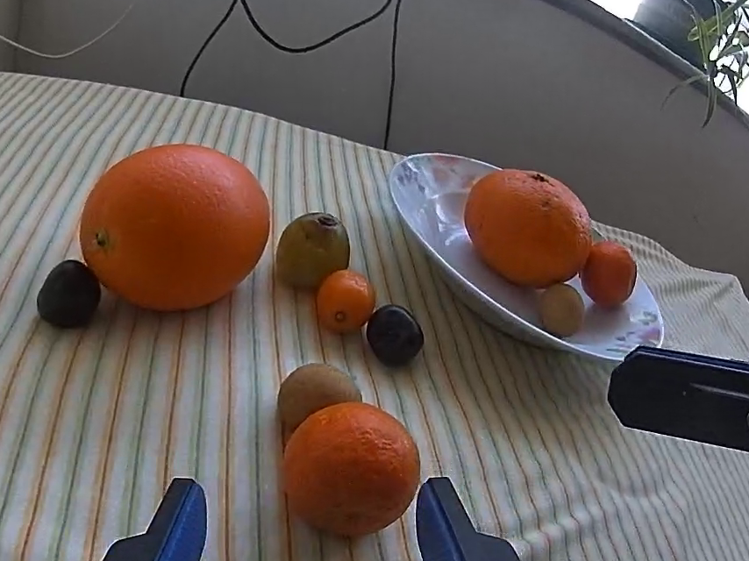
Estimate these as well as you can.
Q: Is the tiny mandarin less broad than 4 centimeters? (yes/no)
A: Yes
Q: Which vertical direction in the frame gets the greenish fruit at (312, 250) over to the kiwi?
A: Down
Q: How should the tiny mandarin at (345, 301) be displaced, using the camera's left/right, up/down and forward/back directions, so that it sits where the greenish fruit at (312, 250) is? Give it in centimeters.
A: Left 1.3 centimeters, up 2.3 centimeters and forward 1.2 centimeters
